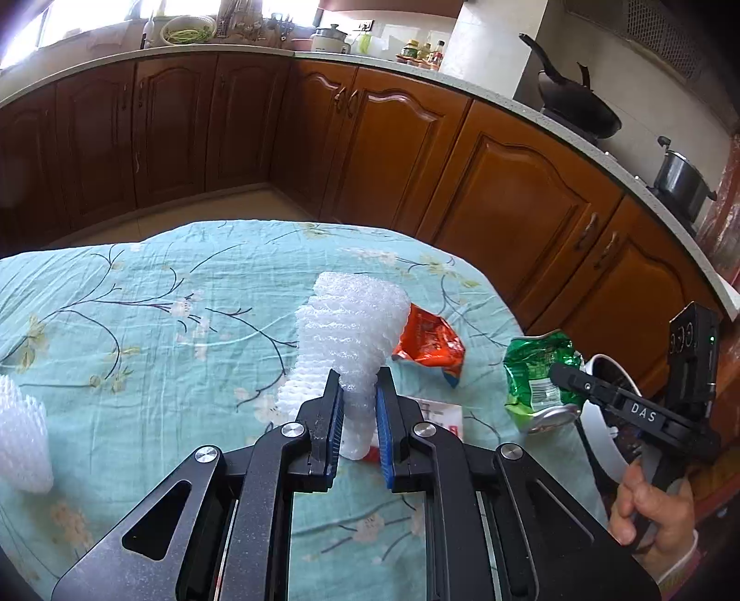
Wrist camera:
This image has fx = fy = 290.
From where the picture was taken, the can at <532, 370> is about 7.3 inches away.
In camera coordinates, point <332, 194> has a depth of 41.5 inches.
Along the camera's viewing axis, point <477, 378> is 9.7 inches out.
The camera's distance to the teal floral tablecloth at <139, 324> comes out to 7.4 inches.
